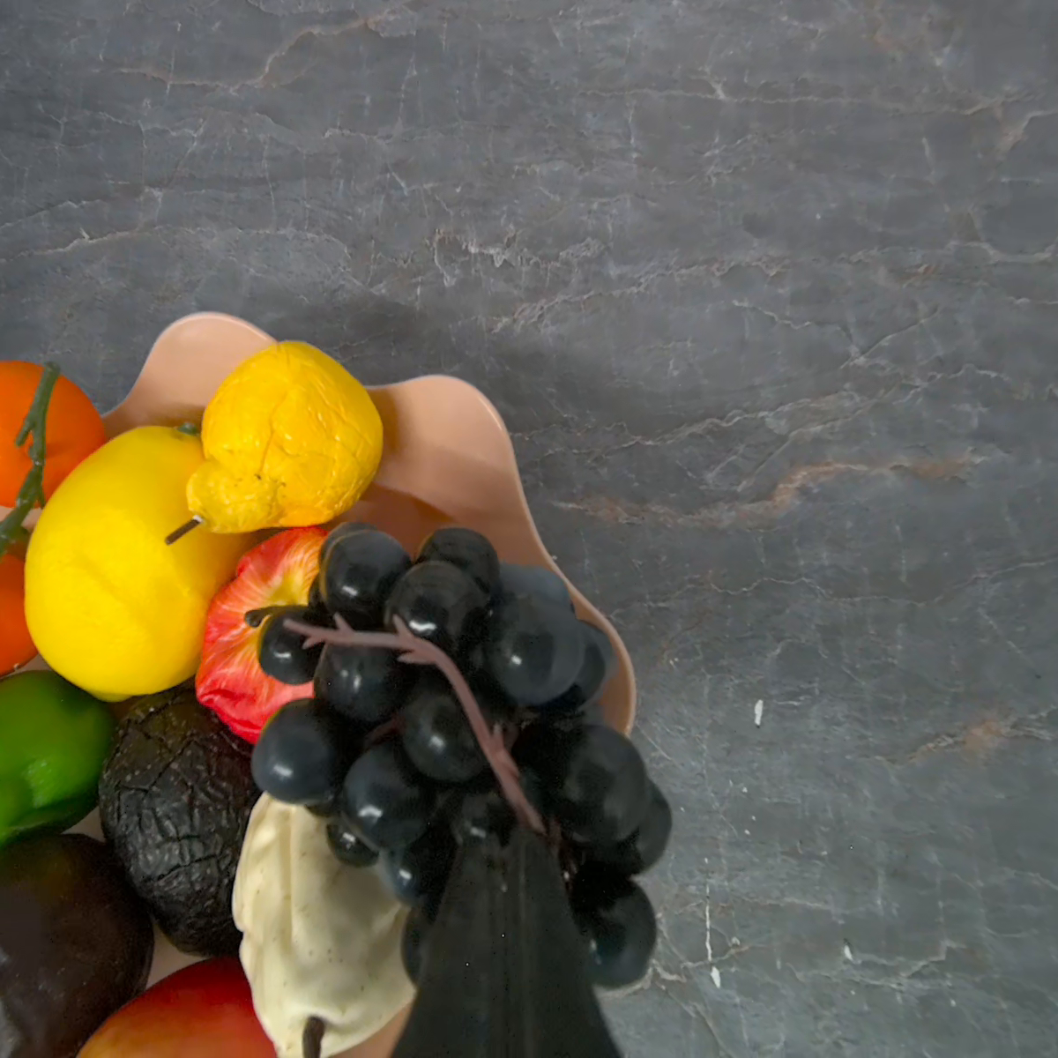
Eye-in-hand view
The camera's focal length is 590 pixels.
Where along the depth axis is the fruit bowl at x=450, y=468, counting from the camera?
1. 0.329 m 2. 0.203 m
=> 2
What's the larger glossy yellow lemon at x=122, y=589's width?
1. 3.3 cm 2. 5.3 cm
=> 2
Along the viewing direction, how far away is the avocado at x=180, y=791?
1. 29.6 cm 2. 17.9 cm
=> 2
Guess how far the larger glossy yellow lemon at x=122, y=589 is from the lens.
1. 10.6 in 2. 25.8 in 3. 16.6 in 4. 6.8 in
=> 4
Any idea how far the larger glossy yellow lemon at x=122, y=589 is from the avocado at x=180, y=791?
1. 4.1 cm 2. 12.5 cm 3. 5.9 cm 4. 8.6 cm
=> 3
